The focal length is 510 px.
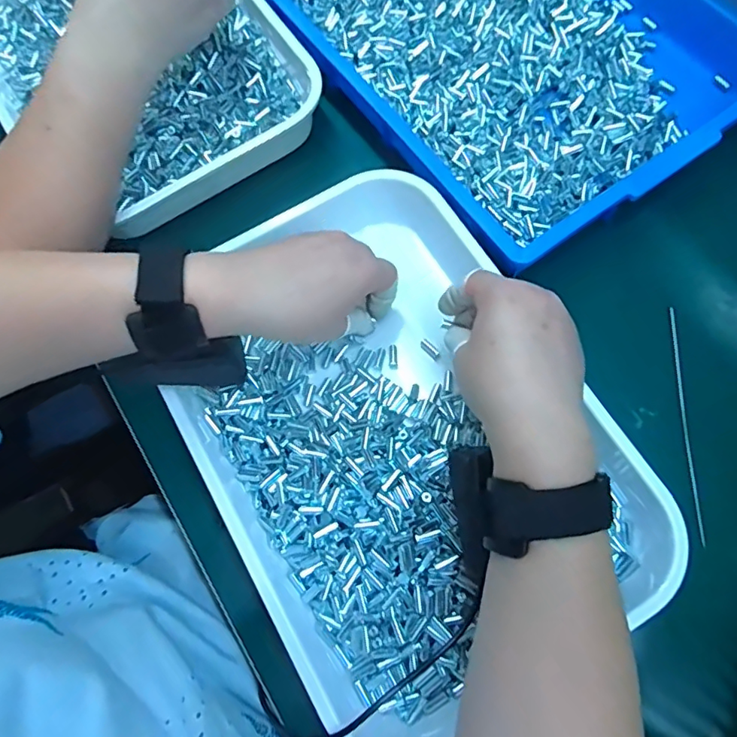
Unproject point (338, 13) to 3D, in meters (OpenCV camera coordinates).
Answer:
(-0.027, -0.322, 0.483)

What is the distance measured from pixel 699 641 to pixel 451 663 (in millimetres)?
200

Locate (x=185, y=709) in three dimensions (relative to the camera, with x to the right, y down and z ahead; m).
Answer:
(-0.098, 0.185, 0.275)

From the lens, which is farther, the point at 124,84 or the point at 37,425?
the point at 37,425

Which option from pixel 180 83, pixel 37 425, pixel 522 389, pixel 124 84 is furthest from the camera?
pixel 37 425

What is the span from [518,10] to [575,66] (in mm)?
75

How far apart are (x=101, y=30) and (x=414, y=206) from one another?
0.745 ft

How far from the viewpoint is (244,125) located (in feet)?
1.475

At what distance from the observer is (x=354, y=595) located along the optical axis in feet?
1.014

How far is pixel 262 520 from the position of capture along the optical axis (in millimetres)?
332

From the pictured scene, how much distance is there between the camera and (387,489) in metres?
0.326

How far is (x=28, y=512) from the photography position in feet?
2.561

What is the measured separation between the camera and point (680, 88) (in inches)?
17.29

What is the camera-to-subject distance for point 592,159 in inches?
16.04

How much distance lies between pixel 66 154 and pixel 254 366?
17.9 centimetres

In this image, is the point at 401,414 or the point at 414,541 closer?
the point at 414,541

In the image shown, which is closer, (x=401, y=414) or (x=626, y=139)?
(x=401, y=414)

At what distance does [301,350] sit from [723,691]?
369 millimetres

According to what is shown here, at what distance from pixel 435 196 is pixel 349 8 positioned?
0.785 ft

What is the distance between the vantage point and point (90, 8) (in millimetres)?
343

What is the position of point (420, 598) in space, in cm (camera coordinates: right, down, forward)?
(3.2, 14.2, 30.8)

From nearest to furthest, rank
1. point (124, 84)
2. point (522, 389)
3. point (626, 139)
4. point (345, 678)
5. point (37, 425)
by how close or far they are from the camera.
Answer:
point (522, 389), point (345, 678), point (124, 84), point (626, 139), point (37, 425)

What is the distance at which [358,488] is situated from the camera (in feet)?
1.059
